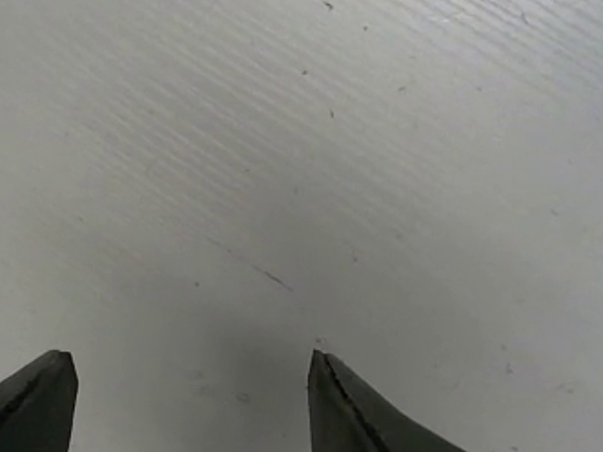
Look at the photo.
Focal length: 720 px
In camera coordinates, the point at (226, 195) has a depth of 26.2 centimeters.
The distance from the camera to the point at (46, 73) is 25.7 centimeters.
In this image, the depth of the point at (465, 90) is roughly 24.7 centimeters.
In the real scene, the point at (214, 19) and the point at (299, 441) are separated by 16.4 centimeters, point to point.
